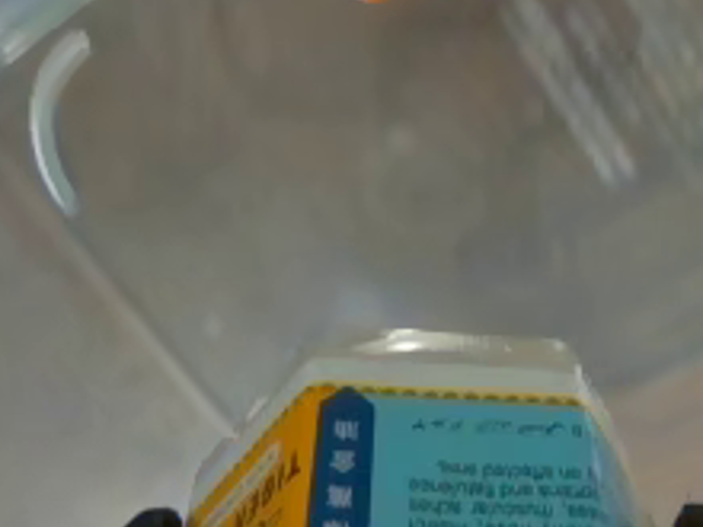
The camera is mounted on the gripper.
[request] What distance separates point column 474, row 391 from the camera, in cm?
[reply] 8.1
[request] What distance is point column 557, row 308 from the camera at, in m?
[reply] 0.182
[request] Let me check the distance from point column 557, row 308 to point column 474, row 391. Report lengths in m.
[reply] 0.105
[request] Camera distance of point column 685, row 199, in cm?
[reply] 17.0
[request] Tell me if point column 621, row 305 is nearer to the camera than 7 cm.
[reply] No.
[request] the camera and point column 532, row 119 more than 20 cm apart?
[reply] No.
